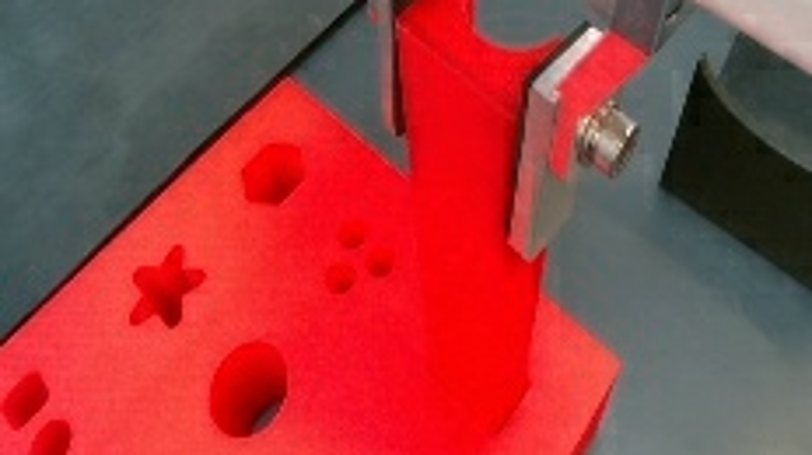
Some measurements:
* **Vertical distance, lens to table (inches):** 10
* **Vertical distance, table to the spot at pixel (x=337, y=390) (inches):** 2
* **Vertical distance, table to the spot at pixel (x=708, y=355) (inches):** 0
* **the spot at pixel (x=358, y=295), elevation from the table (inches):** 2
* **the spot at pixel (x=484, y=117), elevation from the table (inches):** 7
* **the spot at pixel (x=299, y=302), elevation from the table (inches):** 2
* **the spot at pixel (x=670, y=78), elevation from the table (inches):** 0
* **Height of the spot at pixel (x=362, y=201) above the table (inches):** 2
